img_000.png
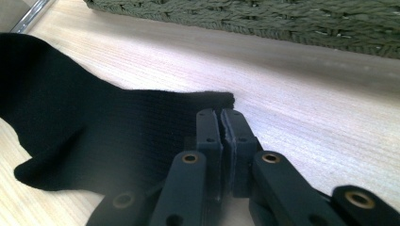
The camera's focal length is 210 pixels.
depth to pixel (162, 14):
0.17 metres
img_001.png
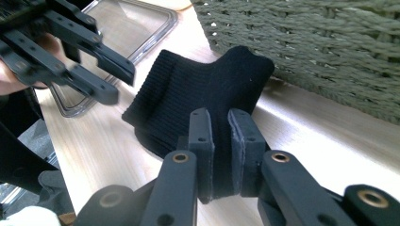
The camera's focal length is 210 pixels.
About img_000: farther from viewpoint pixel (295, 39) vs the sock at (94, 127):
The sock at (94, 127)
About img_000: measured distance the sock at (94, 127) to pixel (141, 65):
0.06 metres
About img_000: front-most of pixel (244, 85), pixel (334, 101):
Pixel (334, 101)
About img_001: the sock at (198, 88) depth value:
0.15 metres
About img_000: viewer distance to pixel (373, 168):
0.09 metres
